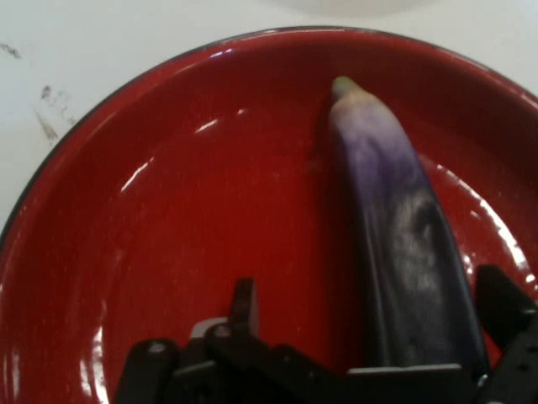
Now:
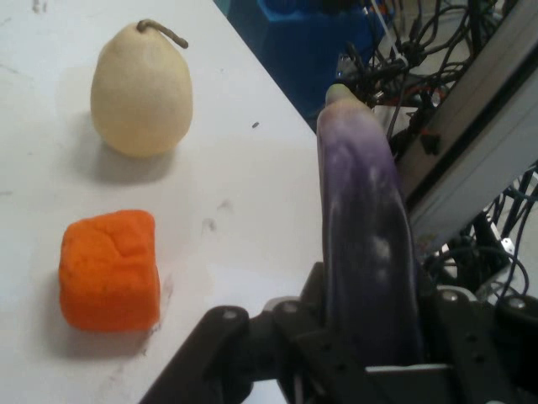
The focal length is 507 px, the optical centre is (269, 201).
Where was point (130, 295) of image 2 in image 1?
out of view
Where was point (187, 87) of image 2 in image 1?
out of view
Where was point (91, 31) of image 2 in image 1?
out of view
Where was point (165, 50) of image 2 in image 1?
out of view
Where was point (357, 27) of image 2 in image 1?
out of view
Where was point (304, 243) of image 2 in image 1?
out of view
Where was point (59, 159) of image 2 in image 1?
out of view
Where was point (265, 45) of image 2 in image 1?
out of view
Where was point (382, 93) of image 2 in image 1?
out of view
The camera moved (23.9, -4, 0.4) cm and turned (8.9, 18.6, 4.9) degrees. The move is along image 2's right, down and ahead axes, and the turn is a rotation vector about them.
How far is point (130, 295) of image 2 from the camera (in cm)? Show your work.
In image 1: out of view, so can't triangulate
Depth ≈ 25.4 cm
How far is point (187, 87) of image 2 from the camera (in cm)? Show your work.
In image 1: out of view, so can't triangulate
Depth ≈ 32.5 cm
